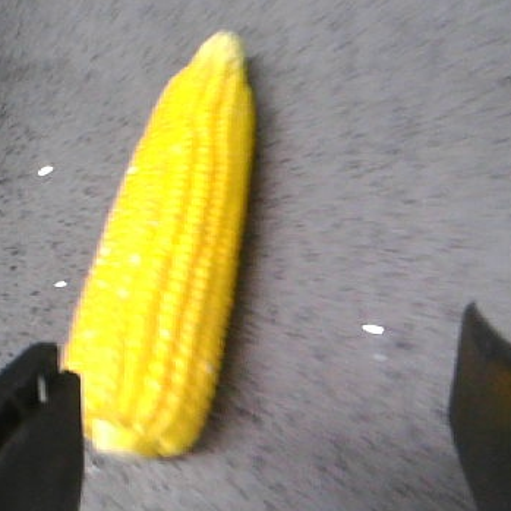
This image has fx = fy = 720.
How far back from the lens is the corn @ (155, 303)? Reply in plain English.
0.239 m or so.
Is the tool tip left of the corn?
no
